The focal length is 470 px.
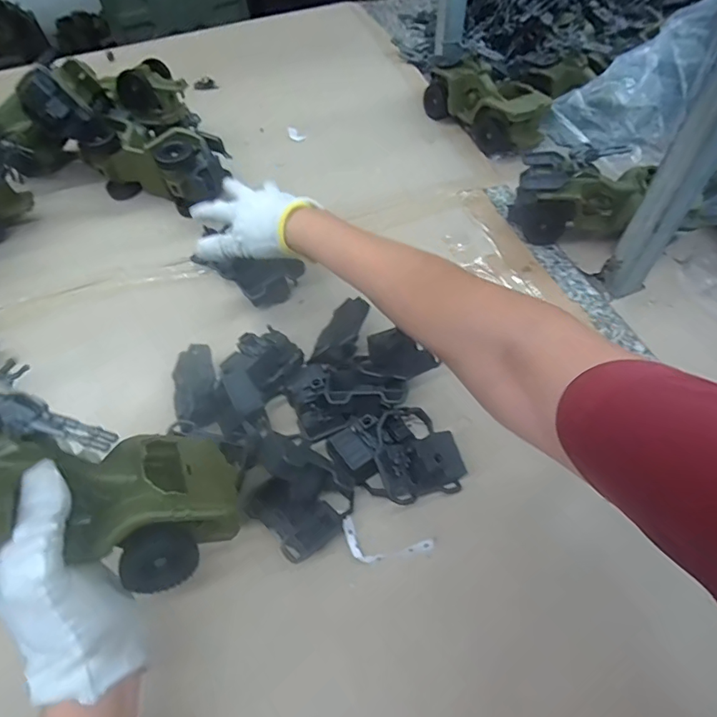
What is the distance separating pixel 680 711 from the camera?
0.996 feet

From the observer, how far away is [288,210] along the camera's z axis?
43.2cm

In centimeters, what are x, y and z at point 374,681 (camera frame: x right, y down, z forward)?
(1.2, 23.8, 34.6)

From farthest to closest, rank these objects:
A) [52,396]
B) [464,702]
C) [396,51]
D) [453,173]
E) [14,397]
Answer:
[396,51], [453,173], [52,396], [464,702], [14,397]

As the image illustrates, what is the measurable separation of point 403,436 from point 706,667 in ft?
0.815

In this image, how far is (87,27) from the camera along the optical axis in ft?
6.251

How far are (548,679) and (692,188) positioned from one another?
1.341ft

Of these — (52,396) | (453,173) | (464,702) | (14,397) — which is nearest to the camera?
(14,397)

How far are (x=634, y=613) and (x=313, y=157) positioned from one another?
0.623m

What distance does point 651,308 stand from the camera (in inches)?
19.62

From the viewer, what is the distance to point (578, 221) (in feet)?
1.741

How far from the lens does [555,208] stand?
0.516 m

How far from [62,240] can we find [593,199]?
0.634m

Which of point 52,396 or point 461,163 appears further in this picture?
point 461,163

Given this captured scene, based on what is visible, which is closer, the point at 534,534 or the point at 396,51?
the point at 534,534

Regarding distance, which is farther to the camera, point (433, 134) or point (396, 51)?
point (396, 51)

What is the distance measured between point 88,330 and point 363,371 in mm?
321

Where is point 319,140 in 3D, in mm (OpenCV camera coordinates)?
(-56, -311, 676)

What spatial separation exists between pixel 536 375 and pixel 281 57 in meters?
0.790

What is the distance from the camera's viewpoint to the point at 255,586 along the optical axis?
0.360m

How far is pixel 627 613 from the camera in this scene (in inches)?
13.12

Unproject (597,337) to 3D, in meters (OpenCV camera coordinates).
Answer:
(0.137, -0.012, 0.270)

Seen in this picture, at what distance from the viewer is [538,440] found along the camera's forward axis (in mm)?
279
